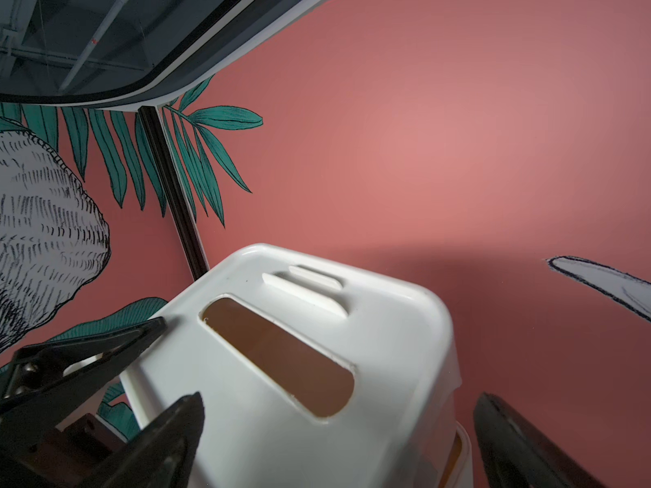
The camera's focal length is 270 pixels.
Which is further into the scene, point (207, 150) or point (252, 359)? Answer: point (207, 150)
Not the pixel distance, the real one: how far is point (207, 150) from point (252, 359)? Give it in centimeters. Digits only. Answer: 60.1
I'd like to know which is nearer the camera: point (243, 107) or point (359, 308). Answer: point (359, 308)
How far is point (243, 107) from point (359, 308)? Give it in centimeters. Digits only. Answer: 52.4
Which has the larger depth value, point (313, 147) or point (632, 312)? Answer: point (313, 147)
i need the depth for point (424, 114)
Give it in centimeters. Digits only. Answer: 37.1
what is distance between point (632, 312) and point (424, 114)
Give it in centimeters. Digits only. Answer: 32.0
